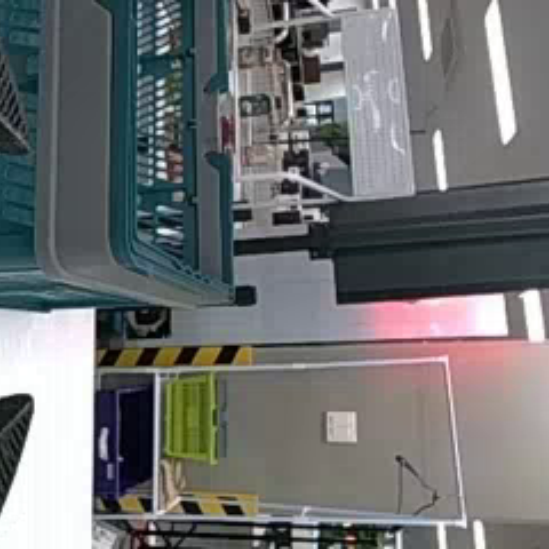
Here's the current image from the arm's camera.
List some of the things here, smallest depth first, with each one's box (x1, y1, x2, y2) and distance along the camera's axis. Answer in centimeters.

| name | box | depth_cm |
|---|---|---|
| lime green plastic crate | [165, 373, 217, 464] | 195.5 |
| purple plastic bin | [94, 387, 153, 499] | 205.1 |

